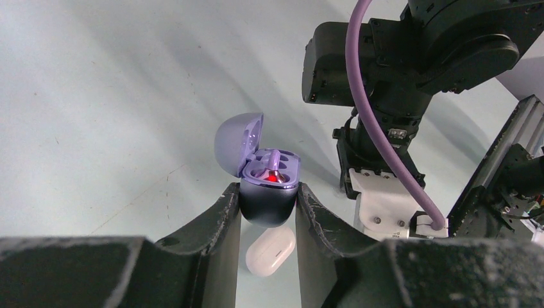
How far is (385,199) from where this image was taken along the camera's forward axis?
24.6 cm

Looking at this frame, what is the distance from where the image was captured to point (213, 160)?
358 millimetres

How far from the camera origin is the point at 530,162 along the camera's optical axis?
0.485m

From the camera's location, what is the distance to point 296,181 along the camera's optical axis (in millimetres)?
125

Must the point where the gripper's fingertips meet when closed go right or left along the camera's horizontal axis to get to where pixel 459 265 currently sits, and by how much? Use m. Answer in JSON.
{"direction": "right", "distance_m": 0.023}

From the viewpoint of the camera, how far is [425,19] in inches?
7.64

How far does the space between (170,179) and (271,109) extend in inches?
7.05

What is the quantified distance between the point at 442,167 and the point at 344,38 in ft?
1.251

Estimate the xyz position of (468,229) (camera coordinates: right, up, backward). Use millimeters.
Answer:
(316, -122, -443)

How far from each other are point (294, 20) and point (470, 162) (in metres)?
0.426

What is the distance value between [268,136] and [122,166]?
0.625 feet

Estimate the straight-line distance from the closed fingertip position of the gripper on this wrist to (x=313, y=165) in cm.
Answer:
26.0

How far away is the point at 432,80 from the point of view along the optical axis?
0.659 ft

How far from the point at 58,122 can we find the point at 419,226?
1.300 ft

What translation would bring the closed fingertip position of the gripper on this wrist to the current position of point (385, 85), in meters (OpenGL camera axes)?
(0.097, 0.078, -0.086)

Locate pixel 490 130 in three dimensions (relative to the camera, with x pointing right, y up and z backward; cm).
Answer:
(45.4, 5.0, -57.4)

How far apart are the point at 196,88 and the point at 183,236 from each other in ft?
1.146

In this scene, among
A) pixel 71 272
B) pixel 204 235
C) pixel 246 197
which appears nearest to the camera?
pixel 71 272

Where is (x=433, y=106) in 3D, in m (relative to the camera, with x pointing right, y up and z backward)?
(0.318, 0.096, -0.546)

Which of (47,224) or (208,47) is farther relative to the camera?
(208,47)

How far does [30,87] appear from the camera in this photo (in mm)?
323

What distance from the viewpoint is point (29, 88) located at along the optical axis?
322 mm

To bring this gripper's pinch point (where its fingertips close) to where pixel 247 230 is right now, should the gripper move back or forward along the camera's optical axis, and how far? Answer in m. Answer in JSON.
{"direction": "back", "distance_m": 0.066}

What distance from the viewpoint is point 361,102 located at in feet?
0.640

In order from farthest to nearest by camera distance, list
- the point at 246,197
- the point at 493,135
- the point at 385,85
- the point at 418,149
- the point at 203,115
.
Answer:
1. the point at 493,135
2. the point at 418,149
3. the point at 203,115
4. the point at 385,85
5. the point at 246,197

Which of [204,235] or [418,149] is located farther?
[418,149]

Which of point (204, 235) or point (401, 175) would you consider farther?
point (401, 175)
